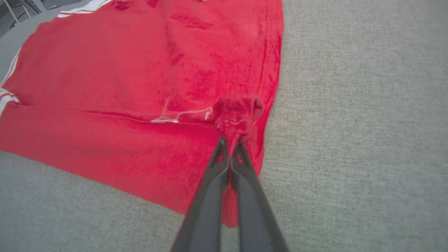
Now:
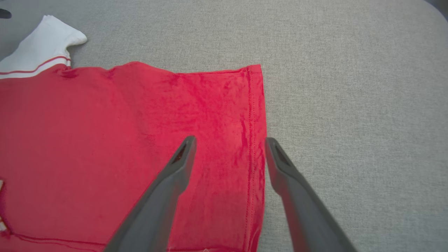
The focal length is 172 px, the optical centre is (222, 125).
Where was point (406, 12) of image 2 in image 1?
out of view
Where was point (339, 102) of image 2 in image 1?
[401, 57]
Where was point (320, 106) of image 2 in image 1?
[375, 62]
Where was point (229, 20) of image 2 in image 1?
out of view
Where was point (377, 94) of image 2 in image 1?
out of view
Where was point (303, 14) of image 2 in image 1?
out of view
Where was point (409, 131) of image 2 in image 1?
out of view
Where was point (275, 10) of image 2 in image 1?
out of view
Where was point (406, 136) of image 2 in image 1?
out of view
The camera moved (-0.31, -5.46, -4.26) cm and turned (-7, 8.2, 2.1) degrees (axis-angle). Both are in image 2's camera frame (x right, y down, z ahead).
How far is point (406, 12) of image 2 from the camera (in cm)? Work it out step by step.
In image 1: out of view, so can't triangulate
Depth: about 24.3 cm
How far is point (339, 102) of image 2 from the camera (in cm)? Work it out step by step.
In image 1: (401, 57)
Lens distortion: too large to triangulate
Depth: about 19.4 cm
